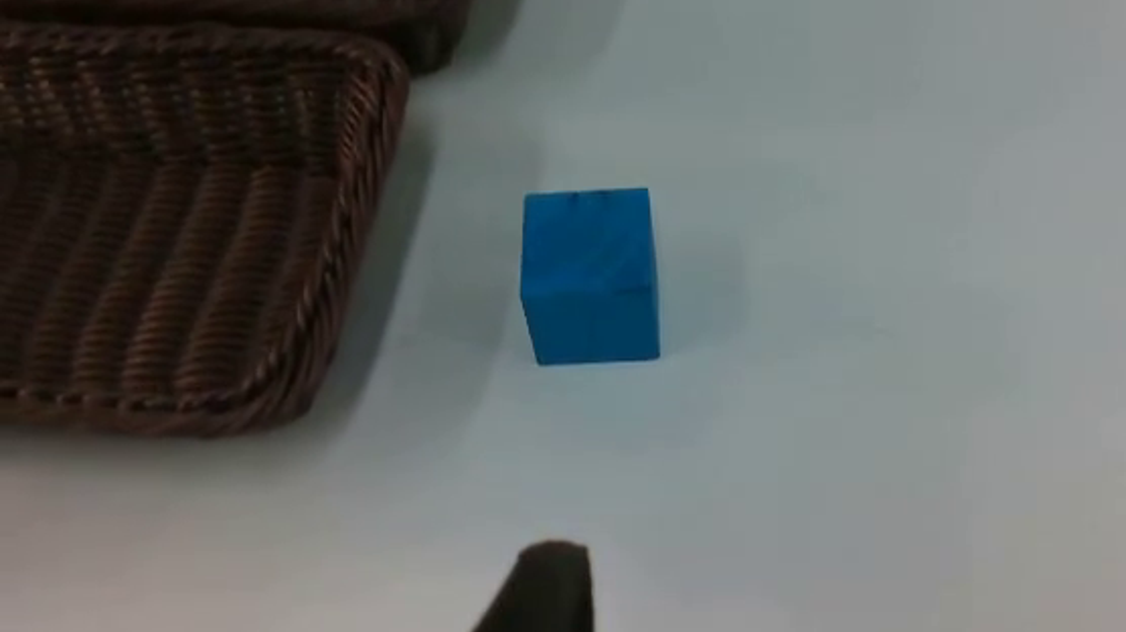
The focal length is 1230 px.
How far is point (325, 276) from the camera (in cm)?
44.1
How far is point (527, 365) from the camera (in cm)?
48.8
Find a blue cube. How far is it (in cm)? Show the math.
Location: (588, 240)
Opposite edges: (583, 191), (592, 361)
Size in the image = √((592 − 583)² + (361 − 191)²) = 170 px
Physical size ≈ 6.6 cm
Distance = focal length × physical size / size in the image = 1230 × 6.6 / 170 = 47.8 cm
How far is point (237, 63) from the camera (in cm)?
52.5
